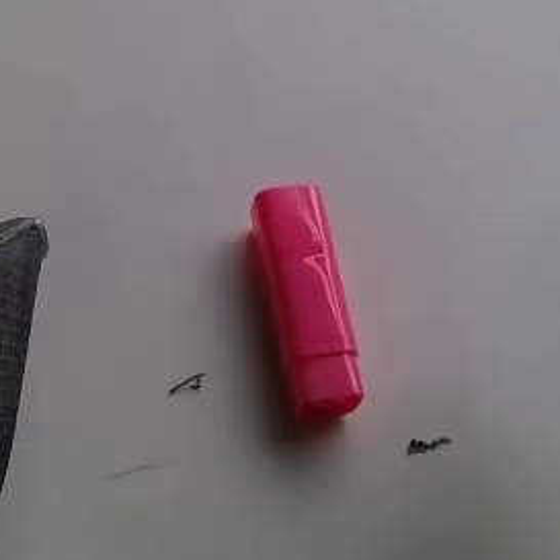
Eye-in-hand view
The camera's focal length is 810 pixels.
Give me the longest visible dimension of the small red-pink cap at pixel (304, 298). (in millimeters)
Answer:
32 millimeters
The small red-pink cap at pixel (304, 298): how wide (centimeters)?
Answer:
1.1 centimeters
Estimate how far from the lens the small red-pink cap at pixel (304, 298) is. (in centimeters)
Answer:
10.7 centimeters
